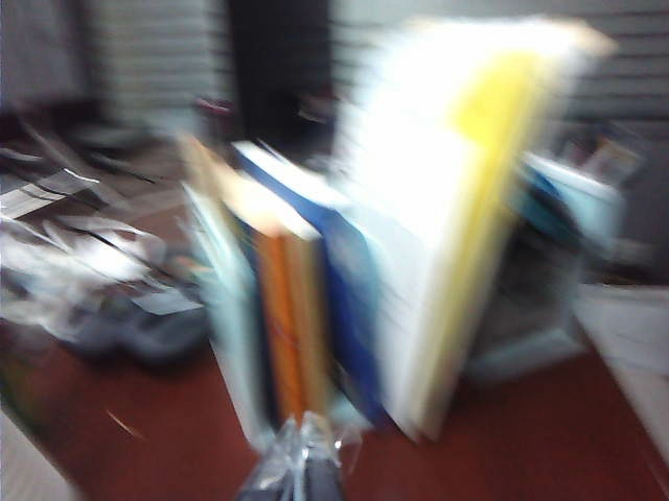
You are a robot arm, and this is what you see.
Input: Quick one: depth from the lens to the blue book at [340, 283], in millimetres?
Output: About 357 millimetres.
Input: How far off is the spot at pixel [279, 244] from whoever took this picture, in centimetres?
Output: About 30.8 centimetres.
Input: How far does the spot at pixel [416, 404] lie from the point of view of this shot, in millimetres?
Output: About 405 millimetres.
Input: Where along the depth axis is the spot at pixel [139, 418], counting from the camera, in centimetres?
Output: About 46.2 centimetres.
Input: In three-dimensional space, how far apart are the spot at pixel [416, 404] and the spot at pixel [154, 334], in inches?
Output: About 11.7 inches.
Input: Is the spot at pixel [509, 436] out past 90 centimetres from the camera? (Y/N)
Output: N.
